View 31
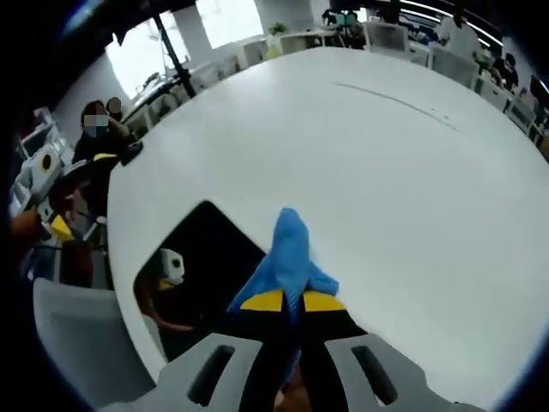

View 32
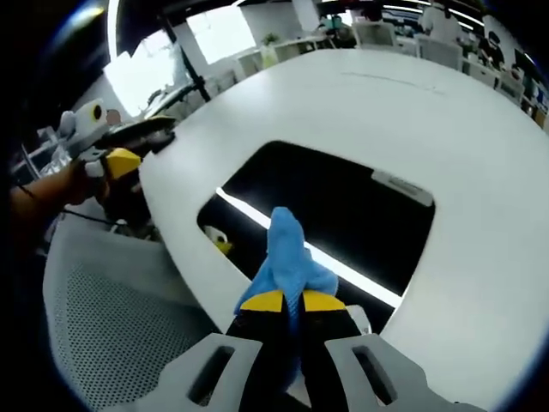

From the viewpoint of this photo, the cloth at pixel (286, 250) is 113 millimetres away.
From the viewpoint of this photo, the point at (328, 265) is 134 millimetres away.
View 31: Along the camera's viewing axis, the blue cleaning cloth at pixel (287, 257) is 112 millimetres out.
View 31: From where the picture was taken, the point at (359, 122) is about 234 millimetres away.
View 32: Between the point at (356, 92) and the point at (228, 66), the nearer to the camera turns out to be the point at (356, 92).
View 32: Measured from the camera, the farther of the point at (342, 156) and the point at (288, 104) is the point at (288, 104).
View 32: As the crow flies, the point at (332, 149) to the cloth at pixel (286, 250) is 155 millimetres.
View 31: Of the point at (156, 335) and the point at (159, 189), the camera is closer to the point at (156, 335).
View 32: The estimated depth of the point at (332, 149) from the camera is 214 millimetres.
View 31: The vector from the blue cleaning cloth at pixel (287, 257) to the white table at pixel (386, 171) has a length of 151 millimetres.
